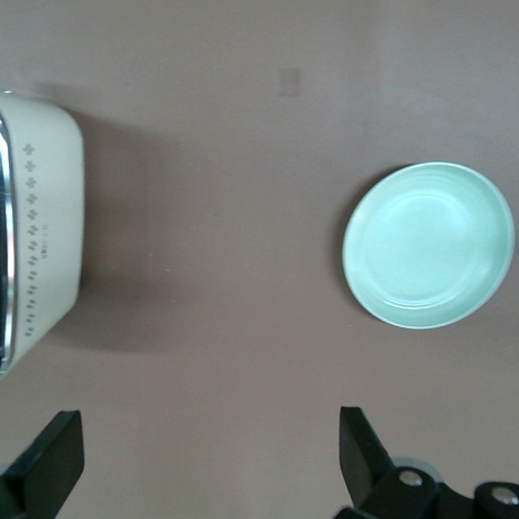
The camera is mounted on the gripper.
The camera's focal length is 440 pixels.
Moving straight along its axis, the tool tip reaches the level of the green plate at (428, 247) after 36 cm.
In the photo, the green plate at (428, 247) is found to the right of the gripper.
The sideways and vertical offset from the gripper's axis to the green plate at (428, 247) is 23 cm to the right and 4 cm up.
